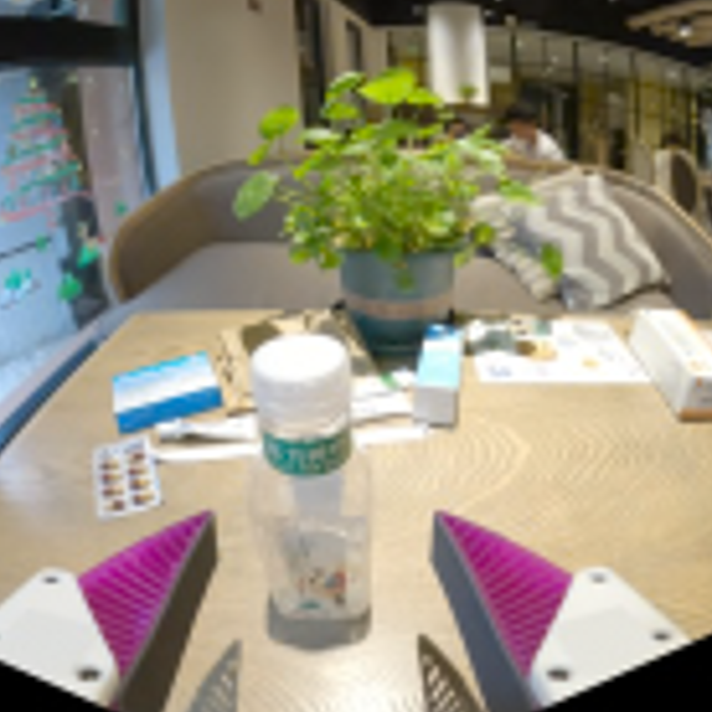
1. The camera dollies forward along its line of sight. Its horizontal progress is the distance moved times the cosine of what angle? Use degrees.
31 degrees
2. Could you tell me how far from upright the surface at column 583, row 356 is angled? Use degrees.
89 degrees
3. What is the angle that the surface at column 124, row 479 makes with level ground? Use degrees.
1 degree
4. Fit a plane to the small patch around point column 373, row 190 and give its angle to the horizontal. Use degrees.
71 degrees
